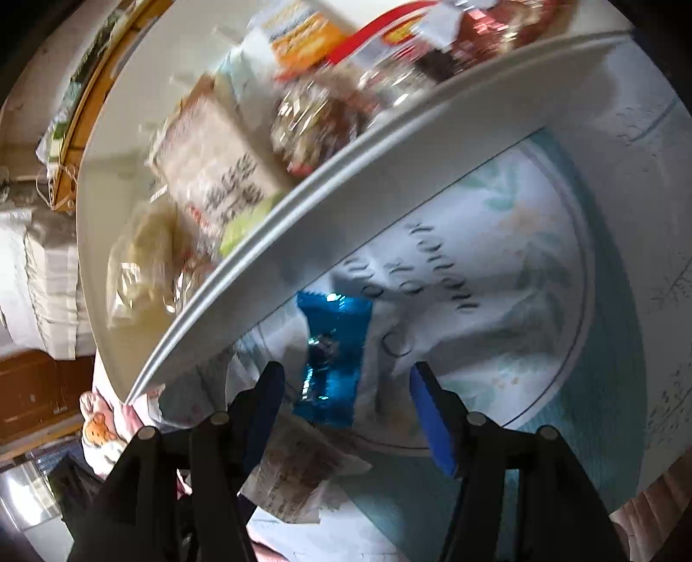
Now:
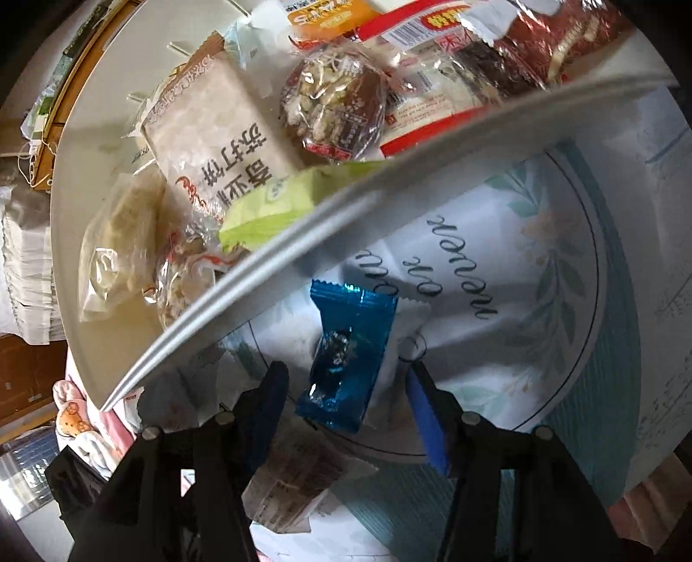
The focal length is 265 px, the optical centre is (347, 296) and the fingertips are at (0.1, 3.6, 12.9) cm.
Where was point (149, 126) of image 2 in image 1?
[160, 160]
